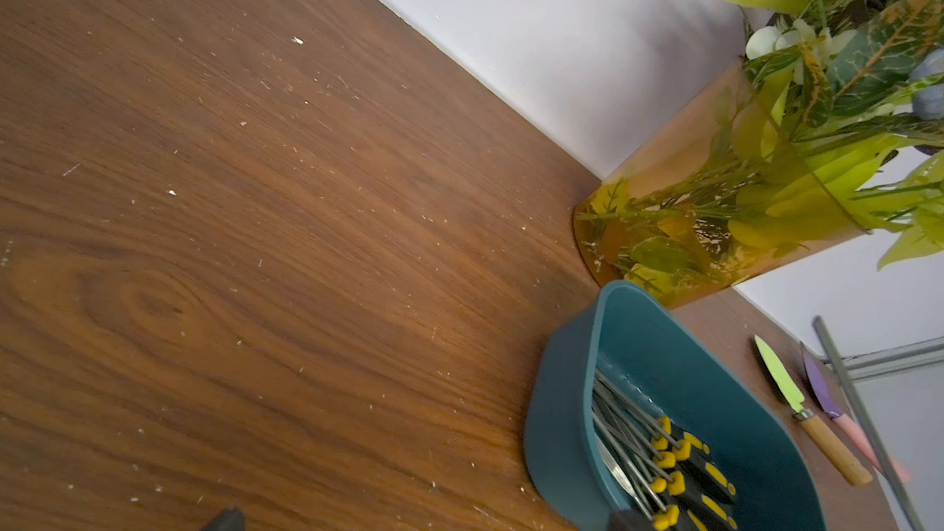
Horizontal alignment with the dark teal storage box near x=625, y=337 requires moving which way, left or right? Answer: right
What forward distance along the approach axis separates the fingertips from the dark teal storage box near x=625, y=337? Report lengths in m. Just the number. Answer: 0.195
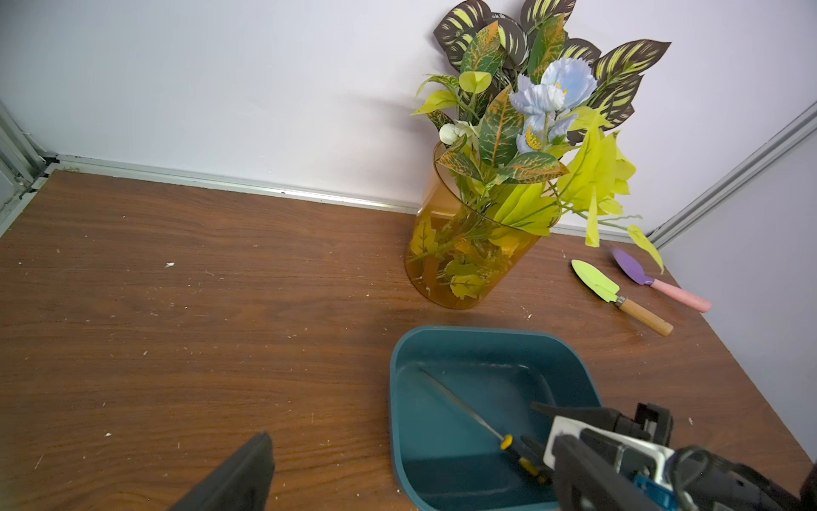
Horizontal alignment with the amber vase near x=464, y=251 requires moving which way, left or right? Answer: right
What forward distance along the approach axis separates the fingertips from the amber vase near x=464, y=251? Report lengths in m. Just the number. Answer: 0.273
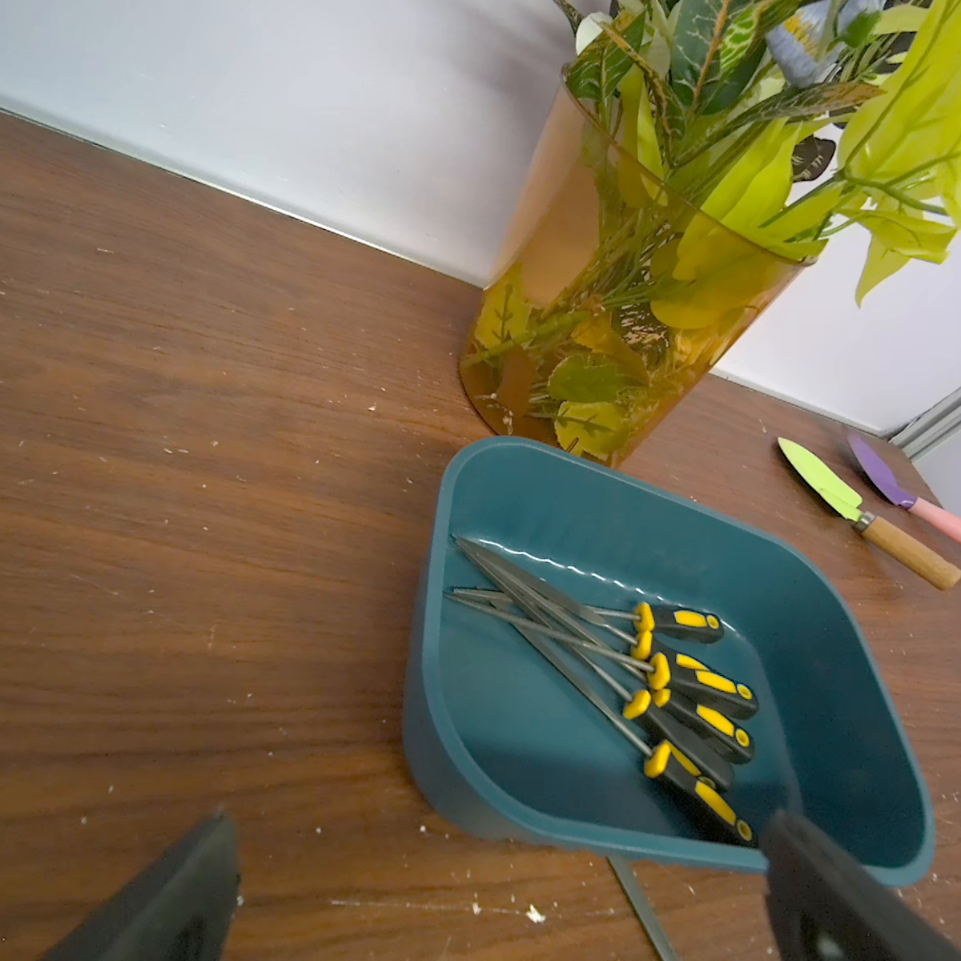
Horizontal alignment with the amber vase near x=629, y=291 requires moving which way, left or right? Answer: right
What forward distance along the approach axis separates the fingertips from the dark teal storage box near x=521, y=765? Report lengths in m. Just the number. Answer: 0.105
